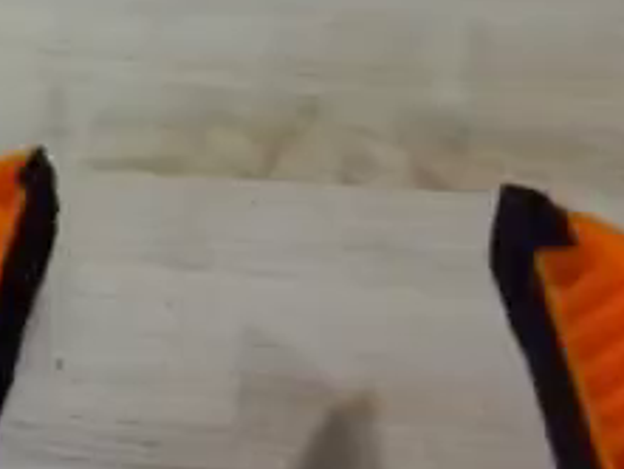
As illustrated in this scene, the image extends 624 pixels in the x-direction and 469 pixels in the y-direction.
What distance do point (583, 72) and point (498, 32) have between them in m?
0.044

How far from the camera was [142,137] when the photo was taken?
49.1 centimetres

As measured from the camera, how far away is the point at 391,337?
0.445 metres

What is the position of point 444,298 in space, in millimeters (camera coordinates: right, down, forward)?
(56, 26, 448)

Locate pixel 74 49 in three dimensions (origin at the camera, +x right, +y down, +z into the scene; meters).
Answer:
(-0.121, -0.094, 0.514)

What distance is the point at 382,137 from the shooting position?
478 mm

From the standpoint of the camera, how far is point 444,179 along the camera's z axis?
0.467 m

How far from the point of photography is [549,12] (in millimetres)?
493

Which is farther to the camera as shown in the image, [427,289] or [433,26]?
[433,26]

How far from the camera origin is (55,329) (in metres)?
0.461

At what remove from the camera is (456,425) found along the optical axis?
1.408 ft

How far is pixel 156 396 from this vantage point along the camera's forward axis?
446mm

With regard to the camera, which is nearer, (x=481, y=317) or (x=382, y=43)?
(x=481, y=317)

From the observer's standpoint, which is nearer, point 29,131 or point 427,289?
point 427,289

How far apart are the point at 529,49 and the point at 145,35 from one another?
0.619 ft

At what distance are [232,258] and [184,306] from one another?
0.098 ft

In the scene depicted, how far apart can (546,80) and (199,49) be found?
0.168 meters

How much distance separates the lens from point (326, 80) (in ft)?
1.616

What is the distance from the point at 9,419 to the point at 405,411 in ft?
0.554

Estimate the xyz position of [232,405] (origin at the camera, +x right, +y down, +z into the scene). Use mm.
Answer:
(-34, 71, 441)

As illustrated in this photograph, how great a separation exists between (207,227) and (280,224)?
1.33 inches
